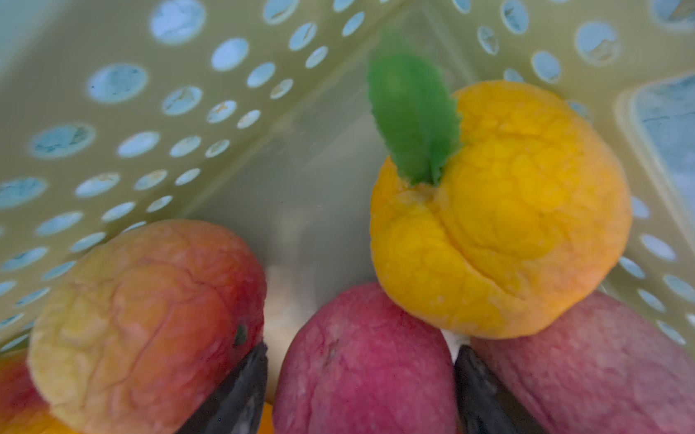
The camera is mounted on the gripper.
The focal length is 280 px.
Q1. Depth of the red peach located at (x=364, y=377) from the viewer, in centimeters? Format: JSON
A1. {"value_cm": 7.3}

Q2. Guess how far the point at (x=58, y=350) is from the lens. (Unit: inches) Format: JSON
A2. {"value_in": 2.9}

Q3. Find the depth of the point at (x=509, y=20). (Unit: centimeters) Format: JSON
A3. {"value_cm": 7.3}

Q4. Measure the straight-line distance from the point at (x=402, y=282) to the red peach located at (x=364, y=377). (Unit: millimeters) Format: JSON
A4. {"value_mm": 26}

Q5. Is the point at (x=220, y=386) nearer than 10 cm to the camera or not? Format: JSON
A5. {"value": true}

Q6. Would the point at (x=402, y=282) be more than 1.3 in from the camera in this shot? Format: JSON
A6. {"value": true}

